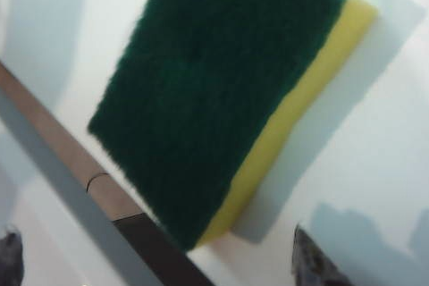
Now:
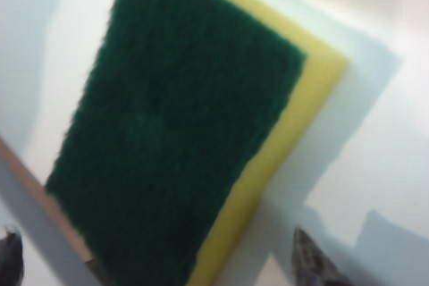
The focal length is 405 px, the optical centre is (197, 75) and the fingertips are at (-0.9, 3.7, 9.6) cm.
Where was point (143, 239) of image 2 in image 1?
[181, 169]
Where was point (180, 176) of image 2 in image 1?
[220, 112]
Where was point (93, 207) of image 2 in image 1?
[134, 142]
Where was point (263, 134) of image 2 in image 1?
[302, 69]
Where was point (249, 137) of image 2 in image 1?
[289, 72]
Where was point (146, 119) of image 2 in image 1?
[188, 63]
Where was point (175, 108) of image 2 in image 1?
[219, 52]
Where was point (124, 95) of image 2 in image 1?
[168, 41]
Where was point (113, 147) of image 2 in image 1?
[157, 87]
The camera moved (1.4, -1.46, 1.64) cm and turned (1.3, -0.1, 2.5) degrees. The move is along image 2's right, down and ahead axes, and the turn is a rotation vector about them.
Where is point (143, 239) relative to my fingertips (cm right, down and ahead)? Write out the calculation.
Same point in image 1: (181, 169)
Lens distortion: small
Corrected for the turn = (181, 169) rotated by (-1.3, 0.1, -2.5) degrees = (186, 179)
Shift in y = 179 − 239 = -60 px
Pixels from centre = 179 − 75 = 104 px
Depth = (focal length × move down − pixels from centre × move ahead) ÷ shift = (405 × (-1.46) − 104 × 1.64) ÷ (-60) = (-591.3 − 170.56) ÷ (-60) = -761.86 ÷ (-60) = 12.7 cm
Right of the camera = (x − centre x) × depth ÷ focal length = (143 − 197) × 12.7 ÷ 405 = -1.7 cm
Down from the camera = (y − centre y) × depth ÷ focal length = (239 − 75) × 12.7 ÷ 405 = 5.1 cm
From the fingertips = (right, down, depth) − fingertips = (-1.7, 5.1, 12.7) − (-0.9, 3.7, 9.6) = (-0.8, 1.4, 3.1) cm
Is that point where the fingertips would close? no
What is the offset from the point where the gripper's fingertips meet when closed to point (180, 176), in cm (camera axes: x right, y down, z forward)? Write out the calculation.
Same point in image 1: (220, 112)
Lens distortion: small
Corrected for the turn = (220, 112) rotated by (-1.3, 0.1, -2.5) degrees = (223, 120)
Shift in y = 120 − 176 = -56 px
Pixels from centre = 120 − 75 = 45 px
Depth = (focal length × move down − pixels from centre × move ahead) ÷ shift = (405 × (-1.46) − 45 × 1.64) ÷ (-56) = (-591.3 − 73.8) ÷ (-56) = -665.1 ÷ (-56) = 11.9 cm
Right of the camera = (x − centre x) × depth ÷ focal length = (180 − 197) × 11.9 ÷ 405 = -0.5 cm
Down from the camera = (y − centre y) × depth ÷ focal length = (176 − 75) × 11.9 ÷ 405 = 3.0 cm
From the fingertips = (right, down, depth) − fingertips = (-0.5, 3.0, 11.9) − (-0.9, 3.7, 9.6) = (0.4, -0.7, 2.3) cm
Is that point where the fingertips would close? no
